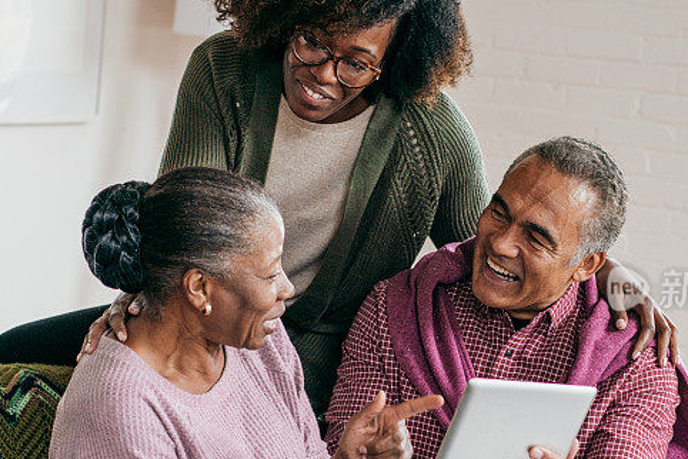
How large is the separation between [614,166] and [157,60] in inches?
83.2

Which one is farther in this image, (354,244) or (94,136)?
(94,136)

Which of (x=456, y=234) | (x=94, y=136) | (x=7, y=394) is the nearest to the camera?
(x=7, y=394)

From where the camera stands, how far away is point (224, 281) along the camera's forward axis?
187cm

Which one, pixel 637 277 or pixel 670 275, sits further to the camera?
pixel 670 275

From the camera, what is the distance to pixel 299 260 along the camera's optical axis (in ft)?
8.11

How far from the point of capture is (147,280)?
1890mm

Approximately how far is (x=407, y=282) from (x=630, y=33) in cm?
208

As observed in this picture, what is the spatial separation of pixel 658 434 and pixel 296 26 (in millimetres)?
916

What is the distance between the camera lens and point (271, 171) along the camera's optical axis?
2428 mm

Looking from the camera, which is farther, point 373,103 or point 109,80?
point 109,80

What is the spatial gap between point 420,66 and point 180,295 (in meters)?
0.70

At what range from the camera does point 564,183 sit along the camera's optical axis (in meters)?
2.16

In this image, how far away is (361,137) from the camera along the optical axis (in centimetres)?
243

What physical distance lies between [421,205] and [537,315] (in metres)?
0.35

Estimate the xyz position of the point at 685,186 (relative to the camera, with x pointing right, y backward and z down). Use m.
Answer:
(1.06, -4.10, -0.13)

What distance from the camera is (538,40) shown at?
4297 millimetres

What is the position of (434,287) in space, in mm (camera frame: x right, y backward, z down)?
(158, -2302, 101)

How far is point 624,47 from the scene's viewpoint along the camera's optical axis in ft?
13.6

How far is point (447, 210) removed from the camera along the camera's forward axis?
250 centimetres

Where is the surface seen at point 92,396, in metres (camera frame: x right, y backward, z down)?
(-0.34, -1.79, 0.23)

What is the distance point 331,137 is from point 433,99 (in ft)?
0.65

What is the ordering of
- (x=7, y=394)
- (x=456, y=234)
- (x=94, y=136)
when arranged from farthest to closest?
(x=94, y=136), (x=456, y=234), (x=7, y=394)
